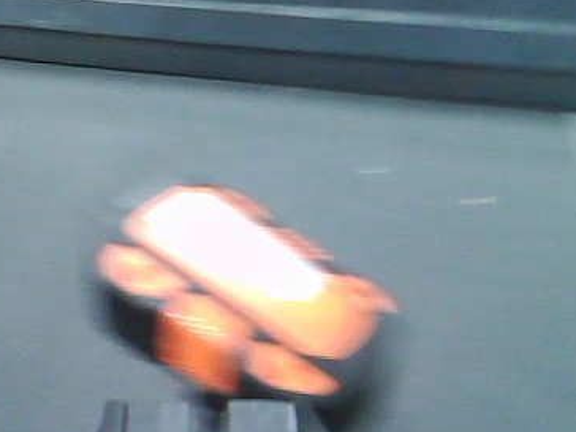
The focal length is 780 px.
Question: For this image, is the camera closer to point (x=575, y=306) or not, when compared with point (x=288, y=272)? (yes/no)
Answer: no

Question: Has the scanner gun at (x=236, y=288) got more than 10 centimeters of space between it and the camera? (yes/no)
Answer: yes

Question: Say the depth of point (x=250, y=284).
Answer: 25.6 centimeters

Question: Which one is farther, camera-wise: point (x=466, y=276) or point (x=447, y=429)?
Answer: point (x=466, y=276)

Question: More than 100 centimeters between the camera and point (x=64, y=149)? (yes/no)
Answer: no

